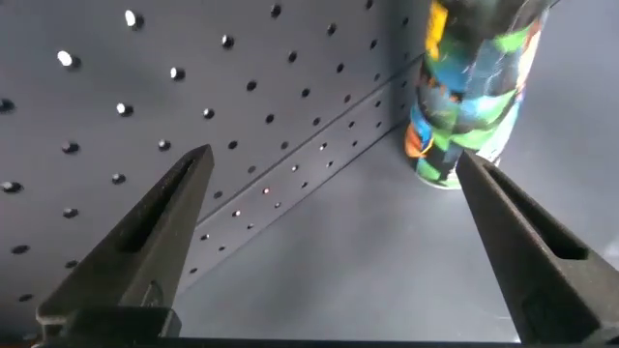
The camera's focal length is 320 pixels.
- Locate the back can with one point.
- (469, 98)
- How much distance lies between pixel (213, 262) and pixel (99, 53), point to point (millimetres)? No need to be exact. Tell me briefly.
- Somewhere around 156mm.
- Please report the distance between the lens and pixel (613, 44). I need it in millimetres. No need to be exact. Tell me briefly.
- About 267mm.
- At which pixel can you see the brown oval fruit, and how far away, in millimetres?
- No brown oval fruit in view, so I can't say.
